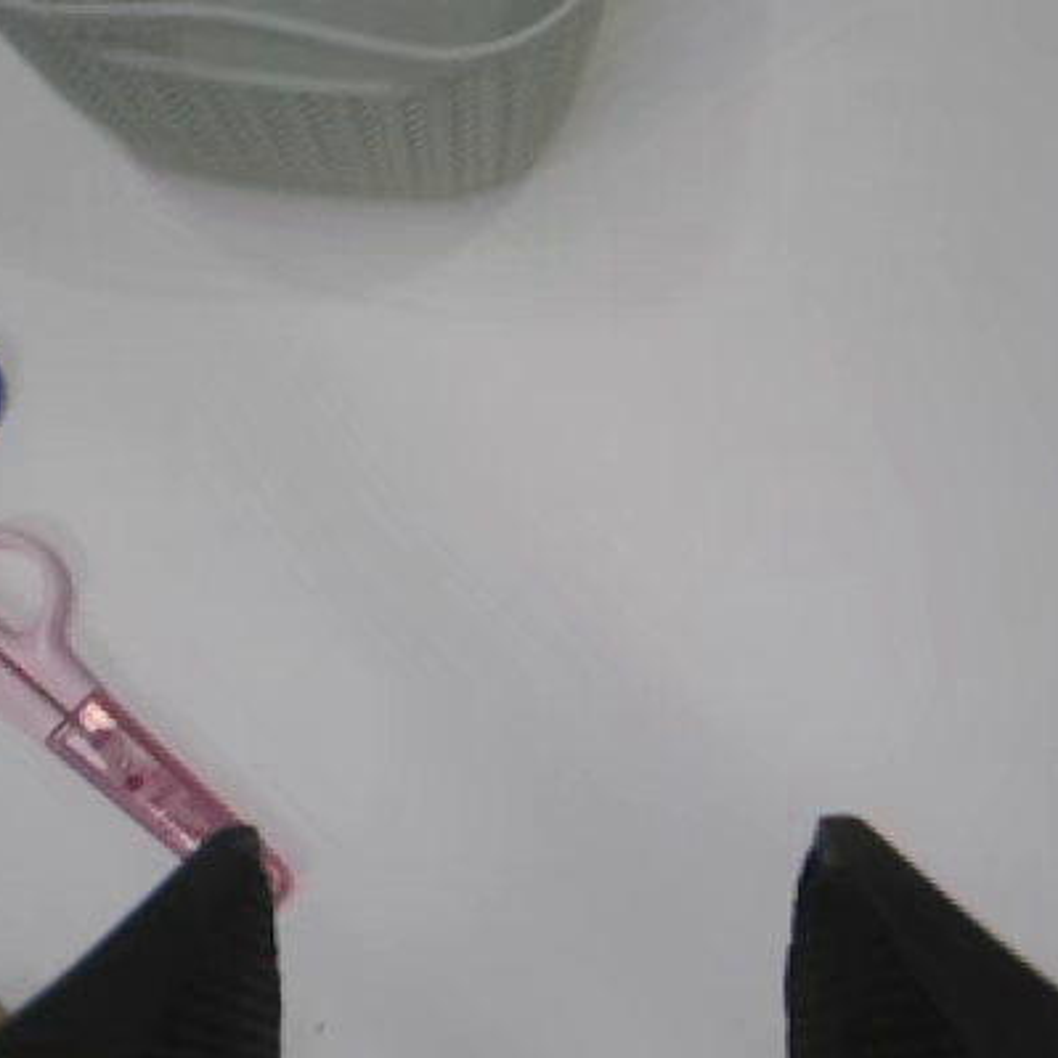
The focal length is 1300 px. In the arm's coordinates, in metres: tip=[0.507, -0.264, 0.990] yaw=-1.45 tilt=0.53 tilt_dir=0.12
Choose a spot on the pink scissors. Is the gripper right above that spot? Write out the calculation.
Pink scissors: pixel (35, 682)
Spot straight below the gripper: (509, 771)
Error right in the picture ≈ -0.118 m
Error up in the picture ≈ 0.023 m
Picture right, in the arm's axes = (cos(yaw), sin(yaw)) = (cos(-1.45), sin(-1.45)) = (0.121, -0.993)
Picture up, in the arm's axes = (-sin(yaw), cos(yaw)) = (0.993, 0.121)
Move = error right * picture right + error up * picture up = -0.118 * (0.121, -0.993) + 0.023 * (0.993, 0.121) = (0.009, 0.120) m
Target = tip + move = (0.507, -0.264) + (0.009, 0.120) = (0.516, -0.144) m
Distance to move = sqrt(0.009^2 + 0.120^2) = 0.120 m
Lined up (within 0.02 m)? 0.120 >= 0.02, so no
